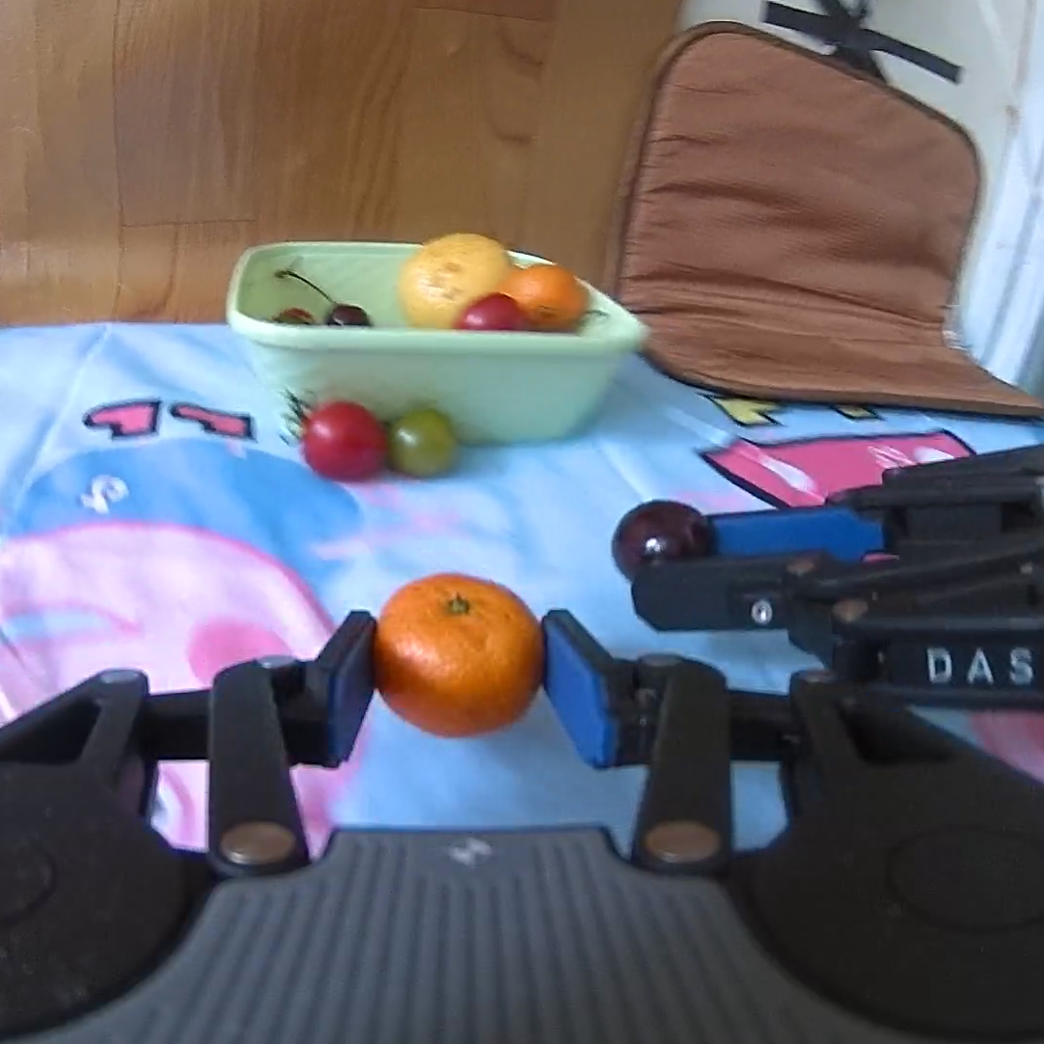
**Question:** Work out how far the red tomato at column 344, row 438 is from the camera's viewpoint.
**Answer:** approximately 25 centimeters

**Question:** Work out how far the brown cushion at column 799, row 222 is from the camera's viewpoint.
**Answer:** approximately 49 centimeters

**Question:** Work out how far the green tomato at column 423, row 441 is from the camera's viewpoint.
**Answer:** approximately 27 centimeters

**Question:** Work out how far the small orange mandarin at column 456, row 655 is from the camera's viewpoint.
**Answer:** approximately 14 centimeters

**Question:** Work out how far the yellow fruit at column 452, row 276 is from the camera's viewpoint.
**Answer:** approximately 36 centimeters

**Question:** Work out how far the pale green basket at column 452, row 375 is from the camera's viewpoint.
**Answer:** approximately 27 centimeters

